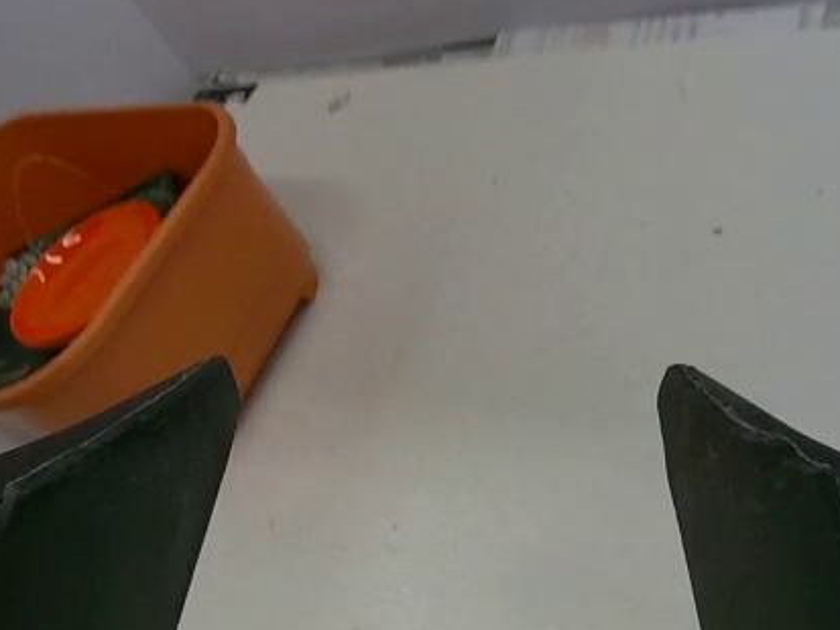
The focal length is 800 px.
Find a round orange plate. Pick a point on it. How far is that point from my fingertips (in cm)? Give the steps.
Where the fingertips would meet: at (444, 383), depth: about 14.9 cm
Round orange plate: at (78, 273), depth: about 67.4 cm
Forward = object depth - fingertip depth = 67.4 - 14.9 = 52.5 cm
Right of the fingertips: about -33.4 cm
Down from the fingertips: about -3.5 cm
Total distance = sqrt(forward^2 + right^2 + down^2) = sqrt(52.5^2 + (-33.4)^2 + (-3.5)^2) = 62.3 cm
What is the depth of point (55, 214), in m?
0.82
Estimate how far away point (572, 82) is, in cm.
73.0
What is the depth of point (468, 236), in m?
0.66
